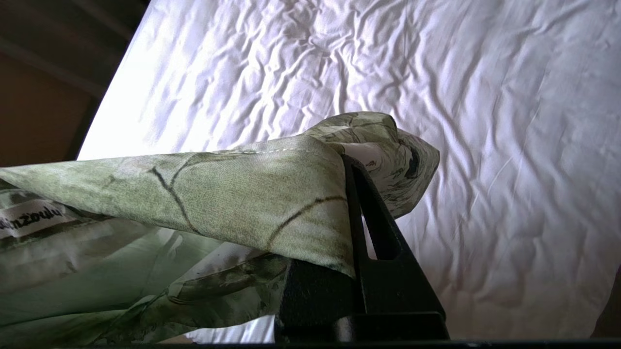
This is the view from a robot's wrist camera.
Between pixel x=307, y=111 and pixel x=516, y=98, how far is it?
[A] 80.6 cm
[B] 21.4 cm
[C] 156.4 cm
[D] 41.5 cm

[D] 41.5 cm

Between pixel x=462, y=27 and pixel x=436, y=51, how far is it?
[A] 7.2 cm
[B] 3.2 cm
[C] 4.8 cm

[A] 7.2 cm

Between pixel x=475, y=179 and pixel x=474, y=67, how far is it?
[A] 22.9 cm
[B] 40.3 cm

[A] 22.9 cm

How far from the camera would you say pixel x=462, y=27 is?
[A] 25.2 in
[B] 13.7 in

[A] 25.2 in

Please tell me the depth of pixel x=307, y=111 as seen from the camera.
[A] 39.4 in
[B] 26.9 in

[B] 26.9 in

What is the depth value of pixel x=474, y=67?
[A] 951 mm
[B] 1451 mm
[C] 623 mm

[C] 623 mm

